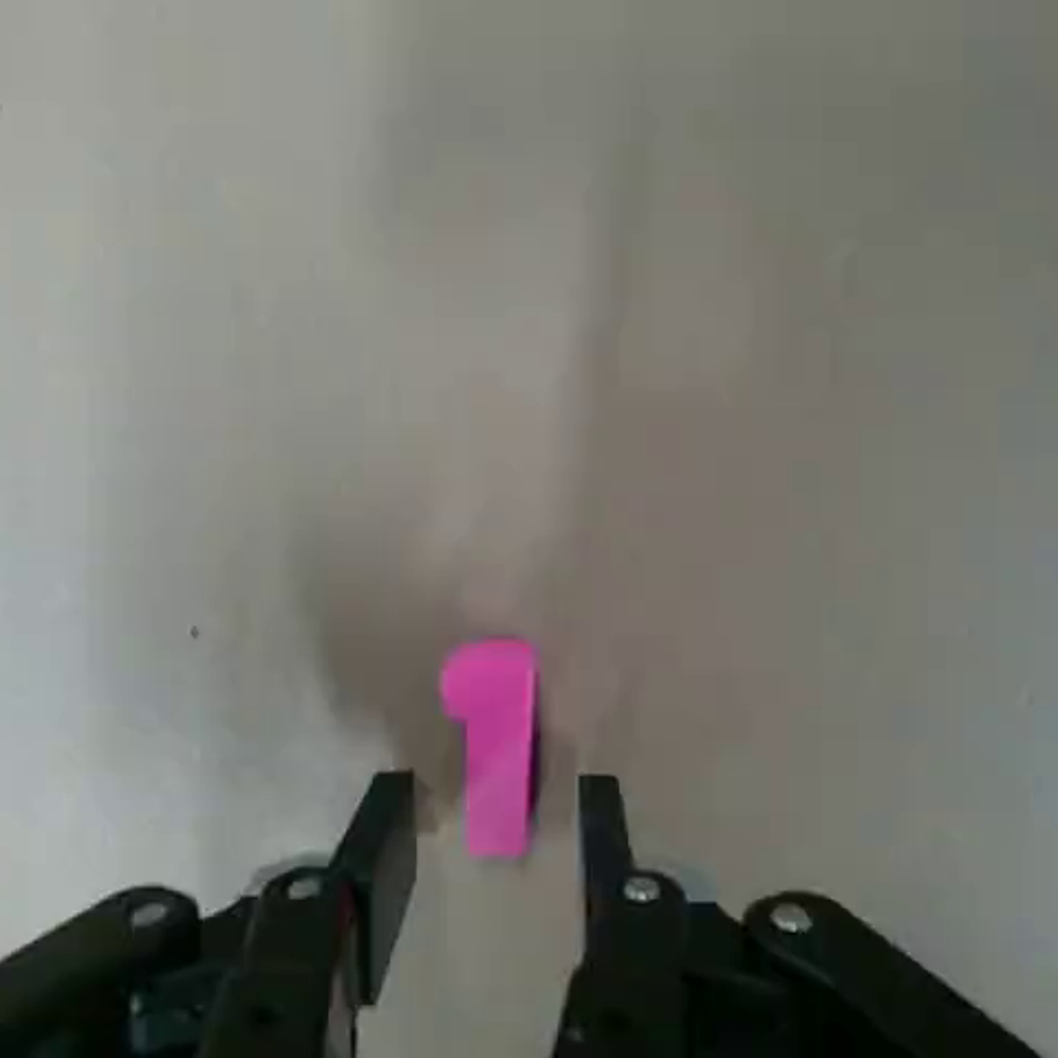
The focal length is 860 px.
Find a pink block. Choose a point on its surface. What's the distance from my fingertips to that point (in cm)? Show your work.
Where the fingertips would meet: pixel (498, 818), depth ≈ 15.6 cm
Pink block: pixel (488, 677), depth ≈ 15.0 cm
Forward = object depth − fingertip depth = 15.0 − 15.6 = -0.6 cm
Right of the fingertips ≈ -0.2 cm
Down from the fingertips ≈ -2.7 cm
Straight-line distance = √(forward² + right² + down²) = √((-0.6)² + (-0.2)² + (-2.7)²) = 2.8 cm
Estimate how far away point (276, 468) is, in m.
0.152
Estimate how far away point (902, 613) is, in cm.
15.5
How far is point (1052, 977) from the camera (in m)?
0.170
